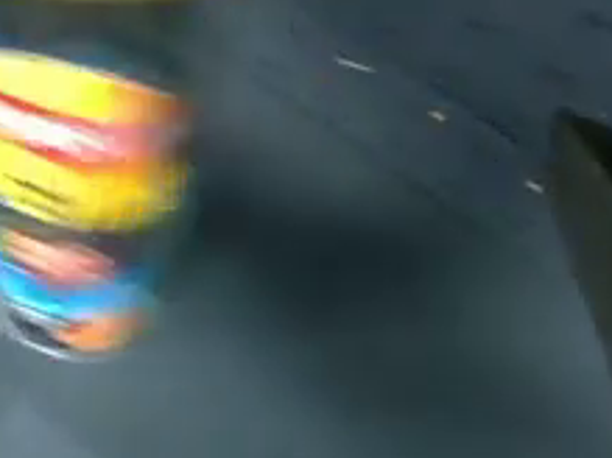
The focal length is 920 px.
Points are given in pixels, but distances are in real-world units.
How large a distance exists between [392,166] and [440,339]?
0.221 feet

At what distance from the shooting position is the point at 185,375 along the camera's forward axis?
0.311 metres

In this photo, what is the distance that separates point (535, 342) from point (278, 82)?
13.0cm

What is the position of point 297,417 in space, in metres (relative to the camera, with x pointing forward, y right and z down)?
(0.314, -0.004, 0.063)

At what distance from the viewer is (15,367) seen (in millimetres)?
297

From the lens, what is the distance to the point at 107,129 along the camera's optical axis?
0.156 m

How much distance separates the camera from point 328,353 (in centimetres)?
32.6

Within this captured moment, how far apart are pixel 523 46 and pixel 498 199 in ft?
0.231

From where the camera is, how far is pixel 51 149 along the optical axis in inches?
6.20

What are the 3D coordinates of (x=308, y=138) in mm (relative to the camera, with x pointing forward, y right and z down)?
(360, 0, -34)

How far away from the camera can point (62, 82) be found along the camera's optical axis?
0.142m

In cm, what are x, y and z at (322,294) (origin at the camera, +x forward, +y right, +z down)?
(33.4, 0.5, 2.4)

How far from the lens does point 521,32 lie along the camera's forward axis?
0.287m

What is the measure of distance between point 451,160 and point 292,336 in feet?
0.277

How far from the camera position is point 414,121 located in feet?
1.112

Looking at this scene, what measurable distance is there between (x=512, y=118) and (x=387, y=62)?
4.4 centimetres

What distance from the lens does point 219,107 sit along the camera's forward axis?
14.06 inches

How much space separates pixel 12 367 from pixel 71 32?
0.190 meters
